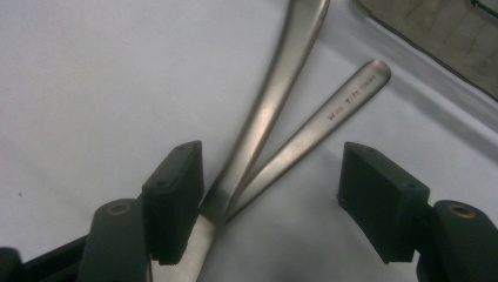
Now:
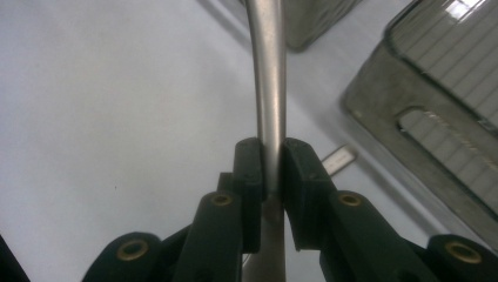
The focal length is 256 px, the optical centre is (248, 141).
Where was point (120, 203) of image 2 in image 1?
[32, 216]
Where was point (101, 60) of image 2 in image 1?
out of view
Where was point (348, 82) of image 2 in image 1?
out of view
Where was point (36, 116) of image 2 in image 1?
out of view
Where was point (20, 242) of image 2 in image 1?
out of view
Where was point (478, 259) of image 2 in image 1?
on the gripper
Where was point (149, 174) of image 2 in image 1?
[73, 160]
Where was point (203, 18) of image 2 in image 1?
out of view
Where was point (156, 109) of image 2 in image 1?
[66, 57]
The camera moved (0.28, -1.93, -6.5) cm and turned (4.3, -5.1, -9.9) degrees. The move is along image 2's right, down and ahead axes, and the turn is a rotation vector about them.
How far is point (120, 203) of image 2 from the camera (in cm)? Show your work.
Same point in image 1: (32, 216)
Lens distortion: small
Without the rotation = (32, 216) rotated by (-4.3, 5.1, 9.9) degrees = (54, 196)
Parallax in x = 54 - 120 = -66 px
Pixels from centre = 54 - 248 = -194 px
Depth = (focal length * move right - pixels from centre * move ahead) / parallax = (256 * 0.28 - (-194) * (-6.5)) / (-66) = (71.68 - 1261) / (-66) = -1189.32 / (-66) = 18.0 cm
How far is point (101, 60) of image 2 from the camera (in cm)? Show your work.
Same point in image 1: out of view, so can't triangulate
Estimated depth ≈ 20.4 cm
